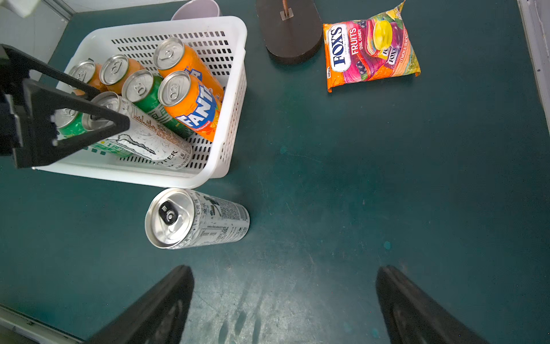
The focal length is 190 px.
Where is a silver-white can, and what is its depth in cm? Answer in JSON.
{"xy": [190, 219], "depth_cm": 18.8}
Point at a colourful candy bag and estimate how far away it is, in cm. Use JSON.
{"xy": [369, 52], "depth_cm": 33.7}
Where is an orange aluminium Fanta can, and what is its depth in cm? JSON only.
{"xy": [190, 102], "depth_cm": 27.4}
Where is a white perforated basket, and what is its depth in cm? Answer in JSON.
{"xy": [216, 36], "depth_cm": 33.8}
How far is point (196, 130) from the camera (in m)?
0.32
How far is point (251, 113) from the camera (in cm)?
38.7
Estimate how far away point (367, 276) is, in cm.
27.1
